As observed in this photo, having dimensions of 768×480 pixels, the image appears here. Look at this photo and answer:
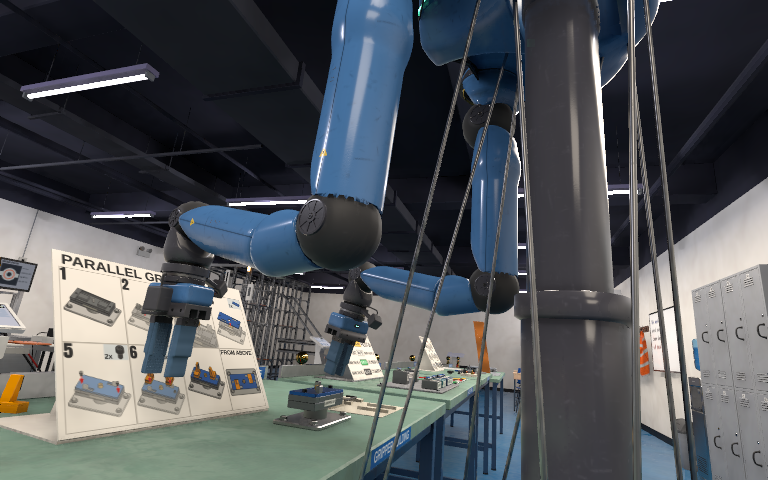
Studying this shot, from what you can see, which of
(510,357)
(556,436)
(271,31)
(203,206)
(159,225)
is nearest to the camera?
(556,436)

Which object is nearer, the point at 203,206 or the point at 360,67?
the point at 360,67

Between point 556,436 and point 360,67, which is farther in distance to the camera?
point 360,67

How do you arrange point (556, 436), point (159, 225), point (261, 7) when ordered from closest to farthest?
point (556, 436), point (261, 7), point (159, 225)

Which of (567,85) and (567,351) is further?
(567,85)

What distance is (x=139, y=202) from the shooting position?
23.142 ft

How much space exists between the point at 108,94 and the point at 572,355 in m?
5.130

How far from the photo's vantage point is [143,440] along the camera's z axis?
571mm

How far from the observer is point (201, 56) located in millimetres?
2622

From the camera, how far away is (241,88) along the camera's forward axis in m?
2.926

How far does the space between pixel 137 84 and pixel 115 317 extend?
418.3cm

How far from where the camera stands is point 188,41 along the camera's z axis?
2.496 meters

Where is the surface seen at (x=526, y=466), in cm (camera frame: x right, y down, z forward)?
(14.9, 23.7, 41.8)

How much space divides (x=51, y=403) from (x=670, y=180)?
216.71 inches

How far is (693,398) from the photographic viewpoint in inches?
166.72

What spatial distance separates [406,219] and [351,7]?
513.5 centimetres

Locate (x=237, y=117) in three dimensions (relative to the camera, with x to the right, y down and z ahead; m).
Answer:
(-1.220, -1.020, 3.324)

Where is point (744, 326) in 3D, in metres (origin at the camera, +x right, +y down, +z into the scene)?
(2.724, 0.654, 3.017)

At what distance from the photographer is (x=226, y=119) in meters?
4.460

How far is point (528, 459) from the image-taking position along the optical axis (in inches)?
16.40

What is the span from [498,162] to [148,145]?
528.5 cm

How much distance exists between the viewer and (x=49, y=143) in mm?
4386

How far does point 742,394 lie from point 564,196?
12.474 feet
